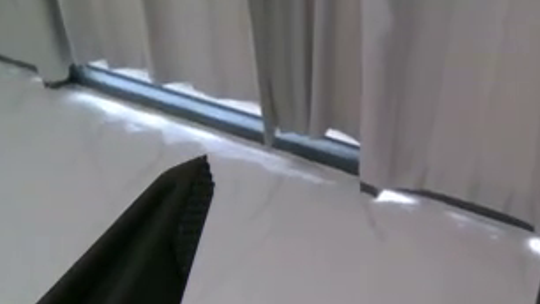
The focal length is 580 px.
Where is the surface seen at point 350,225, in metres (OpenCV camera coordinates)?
(0.242, 0.219, 1.687)

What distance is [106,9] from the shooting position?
2298 mm

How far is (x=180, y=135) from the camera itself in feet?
7.077

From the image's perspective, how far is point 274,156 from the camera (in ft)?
6.628

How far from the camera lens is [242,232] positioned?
1.699m

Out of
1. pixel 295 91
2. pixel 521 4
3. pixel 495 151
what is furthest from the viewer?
pixel 295 91

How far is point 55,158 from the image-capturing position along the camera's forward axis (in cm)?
207.2

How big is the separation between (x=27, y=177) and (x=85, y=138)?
0.256 m

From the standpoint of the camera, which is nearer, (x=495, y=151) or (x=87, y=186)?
(x=495, y=151)

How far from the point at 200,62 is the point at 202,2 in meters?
0.224

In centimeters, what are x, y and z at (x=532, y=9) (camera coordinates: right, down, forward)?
(65.0, -35.7, 135.3)

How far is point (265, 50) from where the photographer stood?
5.819 feet

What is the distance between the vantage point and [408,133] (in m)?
1.709

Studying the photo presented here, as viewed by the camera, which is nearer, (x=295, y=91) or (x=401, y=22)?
(x=401, y=22)

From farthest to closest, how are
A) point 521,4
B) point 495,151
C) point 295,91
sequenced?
point 295,91
point 495,151
point 521,4

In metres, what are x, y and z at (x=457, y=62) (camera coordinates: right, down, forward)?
(0.525, -0.250, 1.552)

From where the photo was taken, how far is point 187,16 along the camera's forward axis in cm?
208.1

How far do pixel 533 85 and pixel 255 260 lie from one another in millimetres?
887

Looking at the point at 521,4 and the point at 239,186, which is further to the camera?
the point at 239,186

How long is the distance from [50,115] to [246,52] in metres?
0.828

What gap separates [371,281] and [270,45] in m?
0.770

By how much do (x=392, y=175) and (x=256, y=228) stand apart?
450 mm

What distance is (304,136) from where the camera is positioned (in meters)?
1.934
